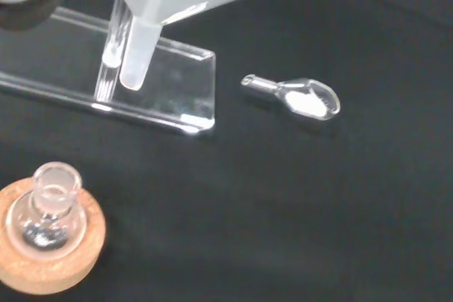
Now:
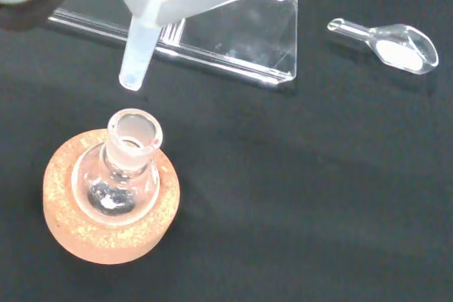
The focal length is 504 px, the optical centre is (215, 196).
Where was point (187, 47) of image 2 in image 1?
[117, 103]
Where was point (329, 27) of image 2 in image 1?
[242, 82]
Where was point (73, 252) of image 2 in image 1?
[9, 285]
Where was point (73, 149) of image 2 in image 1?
[8, 195]
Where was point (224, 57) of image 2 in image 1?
[149, 110]
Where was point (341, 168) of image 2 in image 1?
[253, 203]
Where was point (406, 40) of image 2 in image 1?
[309, 92]
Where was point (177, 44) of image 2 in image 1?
[108, 100]
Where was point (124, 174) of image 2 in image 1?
[53, 216]
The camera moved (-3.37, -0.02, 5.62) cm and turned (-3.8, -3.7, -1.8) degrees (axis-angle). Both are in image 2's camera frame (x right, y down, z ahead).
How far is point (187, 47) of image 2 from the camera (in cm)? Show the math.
Same point in image 1: (117, 103)
Lens distortion: small
Corrected for the turn = (117, 103) rotated by (3.8, 3.7, 1.8) degrees = (153, 67)
Disparity in x = 153 - 187 = -34 px
Pixels from centre = 153 - 215 = -62 px
Depth = (focal length × move right - pixels from centre × move ahead) / disparity = (504 × (-3.37) - (-62) × 5.62) / (-34) = (-1698.48 - (-348.44)) / (-34) = -1350.04 / (-34) = 39.7 cm
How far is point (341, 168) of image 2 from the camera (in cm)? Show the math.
Same point in image 1: (253, 203)
Lens distortion: small
Corrected for the turn = (253, 203) rotated by (3.8, 3.7, 1.8) degrees = (286, 171)
Disparity in x = 286 - 341 = -55 px
Pixels from centre = 286 - 215 = 71 px
Depth = (focal length × move right - pixels from centre × move ahead) / disparity = (504 × (-3.37) - 71 × 5.62) / (-55) = (-1698.48 - 399.02) / (-55) = -2097.5 / (-55) = 38.1 cm
